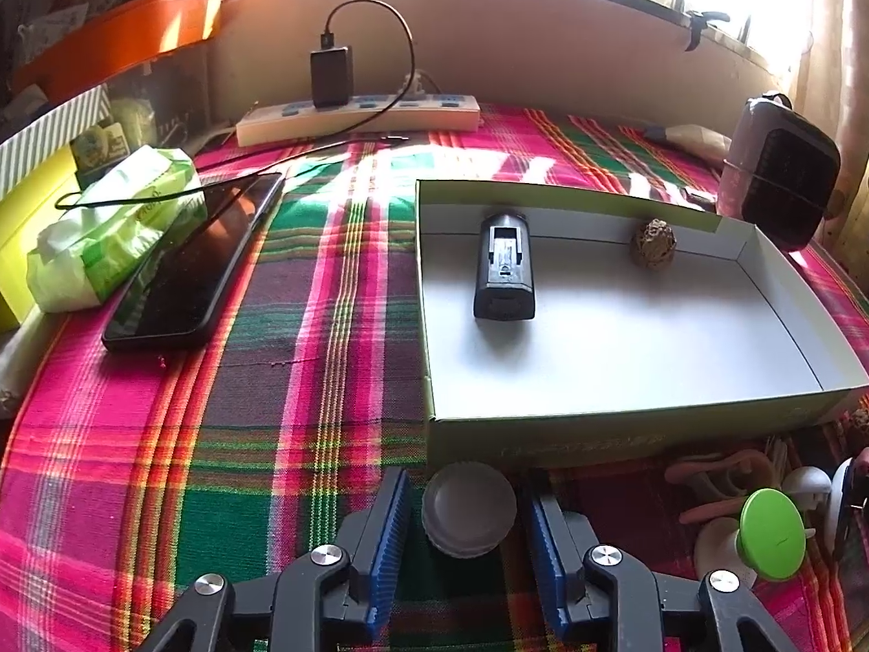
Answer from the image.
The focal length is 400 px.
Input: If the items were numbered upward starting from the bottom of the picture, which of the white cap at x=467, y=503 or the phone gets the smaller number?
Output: the white cap
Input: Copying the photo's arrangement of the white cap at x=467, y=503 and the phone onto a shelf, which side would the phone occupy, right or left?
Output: left
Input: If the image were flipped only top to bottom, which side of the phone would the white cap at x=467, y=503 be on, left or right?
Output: right
